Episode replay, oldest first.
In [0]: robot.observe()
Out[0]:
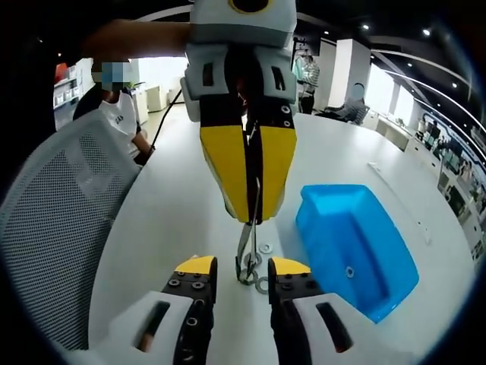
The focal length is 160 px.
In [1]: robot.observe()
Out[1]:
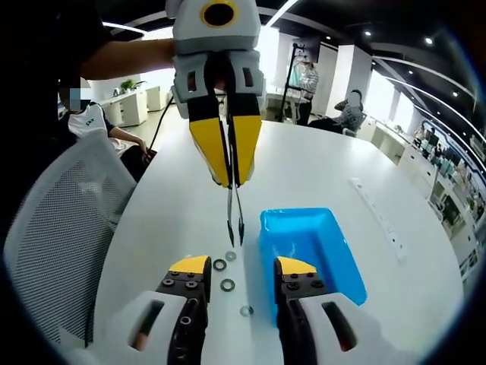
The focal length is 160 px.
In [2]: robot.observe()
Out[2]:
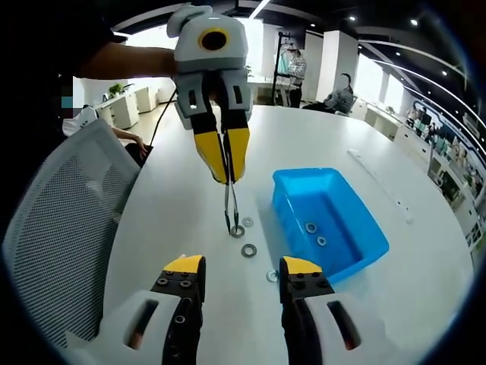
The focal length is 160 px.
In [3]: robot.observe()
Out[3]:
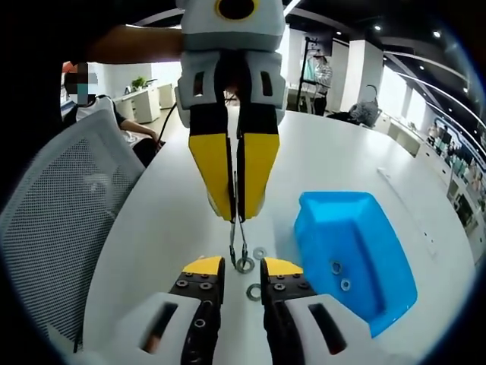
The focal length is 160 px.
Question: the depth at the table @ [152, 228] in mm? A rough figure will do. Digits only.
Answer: 181

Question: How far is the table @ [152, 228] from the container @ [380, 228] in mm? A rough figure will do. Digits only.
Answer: 297

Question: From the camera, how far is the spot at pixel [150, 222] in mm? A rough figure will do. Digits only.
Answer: 186

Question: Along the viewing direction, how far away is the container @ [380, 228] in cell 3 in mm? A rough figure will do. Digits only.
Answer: 147

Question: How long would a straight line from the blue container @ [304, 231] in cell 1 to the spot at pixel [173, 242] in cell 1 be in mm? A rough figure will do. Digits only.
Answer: 216

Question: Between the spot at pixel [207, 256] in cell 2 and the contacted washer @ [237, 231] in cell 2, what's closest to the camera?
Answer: spot at pixel [207, 256] in cell 2

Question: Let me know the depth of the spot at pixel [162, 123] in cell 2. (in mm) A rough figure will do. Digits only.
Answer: 2463

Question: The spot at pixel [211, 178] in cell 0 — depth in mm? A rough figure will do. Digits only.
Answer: 262

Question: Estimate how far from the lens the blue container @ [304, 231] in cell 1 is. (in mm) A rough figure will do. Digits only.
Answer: 256

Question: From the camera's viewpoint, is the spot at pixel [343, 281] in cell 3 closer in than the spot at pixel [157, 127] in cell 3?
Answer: Yes

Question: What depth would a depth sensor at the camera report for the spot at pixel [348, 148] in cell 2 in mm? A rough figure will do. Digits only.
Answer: 438

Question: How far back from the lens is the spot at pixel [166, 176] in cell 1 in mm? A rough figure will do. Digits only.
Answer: 342

